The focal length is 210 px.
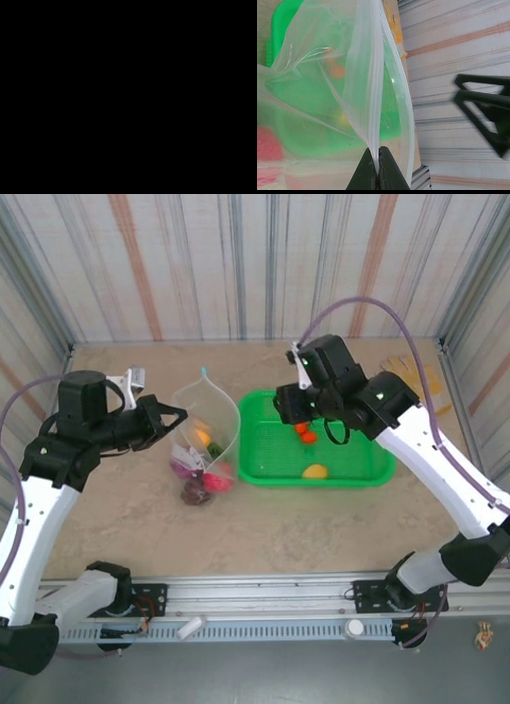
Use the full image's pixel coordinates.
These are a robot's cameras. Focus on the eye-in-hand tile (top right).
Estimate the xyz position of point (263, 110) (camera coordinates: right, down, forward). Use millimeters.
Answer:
(-190, 24, 324)

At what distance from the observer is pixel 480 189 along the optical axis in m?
0.774

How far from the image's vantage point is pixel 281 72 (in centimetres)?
30.3

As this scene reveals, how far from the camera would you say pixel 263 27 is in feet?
1.242

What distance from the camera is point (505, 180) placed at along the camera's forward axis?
2.403 feet

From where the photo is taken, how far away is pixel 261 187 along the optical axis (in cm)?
34.4

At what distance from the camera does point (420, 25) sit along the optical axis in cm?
88.1

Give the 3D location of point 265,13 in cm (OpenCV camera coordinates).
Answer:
(-22.7, -15.8, 38.5)

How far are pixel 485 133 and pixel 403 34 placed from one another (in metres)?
0.763

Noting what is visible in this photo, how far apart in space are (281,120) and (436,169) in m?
0.698

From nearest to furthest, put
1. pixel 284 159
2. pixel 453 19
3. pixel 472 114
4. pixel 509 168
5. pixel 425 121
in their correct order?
pixel 472 114 < pixel 284 159 < pixel 509 168 < pixel 453 19 < pixel 425 121

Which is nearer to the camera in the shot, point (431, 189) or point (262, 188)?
point (262, 188)

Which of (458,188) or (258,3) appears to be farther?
(458,188)

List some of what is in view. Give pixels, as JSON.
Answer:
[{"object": "zipper", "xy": [378, 64]}]

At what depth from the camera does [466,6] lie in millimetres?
780

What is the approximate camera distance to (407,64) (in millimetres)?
917

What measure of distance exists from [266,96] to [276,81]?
33mm

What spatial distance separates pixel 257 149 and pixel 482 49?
2.446 ft
